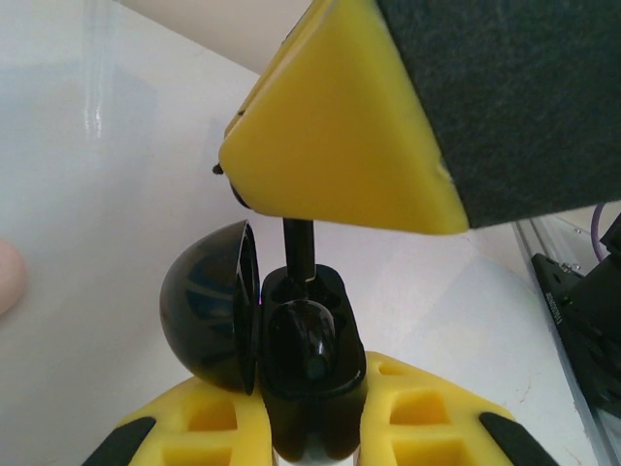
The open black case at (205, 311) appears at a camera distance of 6.3 cm.
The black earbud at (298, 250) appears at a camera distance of 8.4 cm.
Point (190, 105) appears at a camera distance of 39.7 cm.
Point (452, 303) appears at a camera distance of 29.8 cm.
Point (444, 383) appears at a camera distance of 6.9 cm.
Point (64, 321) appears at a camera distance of 16.6 cm.
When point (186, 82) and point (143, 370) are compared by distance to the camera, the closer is point (143, 370).
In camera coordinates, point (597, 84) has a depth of 4.6 cm.
